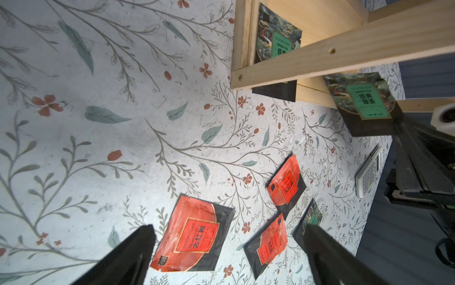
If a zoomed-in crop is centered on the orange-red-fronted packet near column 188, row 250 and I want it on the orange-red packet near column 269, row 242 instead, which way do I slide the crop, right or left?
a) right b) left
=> a)
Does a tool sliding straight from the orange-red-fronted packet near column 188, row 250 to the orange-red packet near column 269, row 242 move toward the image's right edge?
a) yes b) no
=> a)
